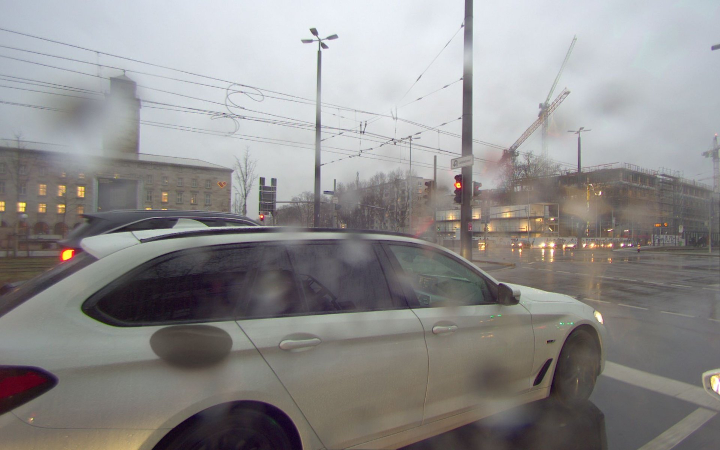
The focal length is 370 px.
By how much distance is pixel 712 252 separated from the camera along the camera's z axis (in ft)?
99.1

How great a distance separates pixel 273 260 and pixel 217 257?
31 cm

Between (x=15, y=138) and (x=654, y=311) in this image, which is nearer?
(x=654, y=311)

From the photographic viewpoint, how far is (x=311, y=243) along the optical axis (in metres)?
2.26

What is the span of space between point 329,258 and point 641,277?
525 inches

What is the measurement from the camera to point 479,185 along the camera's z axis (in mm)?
14488

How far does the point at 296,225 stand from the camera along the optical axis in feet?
8.85

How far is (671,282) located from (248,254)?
13292mm

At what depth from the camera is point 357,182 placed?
2326 centimetres

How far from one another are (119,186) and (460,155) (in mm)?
47221

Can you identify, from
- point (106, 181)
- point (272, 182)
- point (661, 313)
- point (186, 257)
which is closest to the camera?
point (186, 257)

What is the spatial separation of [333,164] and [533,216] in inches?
2522

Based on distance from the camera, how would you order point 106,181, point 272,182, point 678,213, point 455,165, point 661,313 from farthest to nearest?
point 678,213, point 106,181, point 272,182, point 455,165, point 661,313

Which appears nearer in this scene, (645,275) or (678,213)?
(645,275)

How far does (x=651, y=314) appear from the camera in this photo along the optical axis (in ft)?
22.9

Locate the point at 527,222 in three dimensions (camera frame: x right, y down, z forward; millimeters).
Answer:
(33296, -932, 74554)

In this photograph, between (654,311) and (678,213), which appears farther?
(678,213)

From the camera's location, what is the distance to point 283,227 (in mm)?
2423

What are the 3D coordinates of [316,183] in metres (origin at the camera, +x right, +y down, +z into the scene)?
(-2.87, -2.65, 23.02)

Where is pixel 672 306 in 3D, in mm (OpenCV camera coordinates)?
(6110, 1486, 7290)

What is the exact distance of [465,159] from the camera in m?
14.3

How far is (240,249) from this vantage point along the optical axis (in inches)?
80.5

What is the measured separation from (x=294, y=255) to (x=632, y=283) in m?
11.3
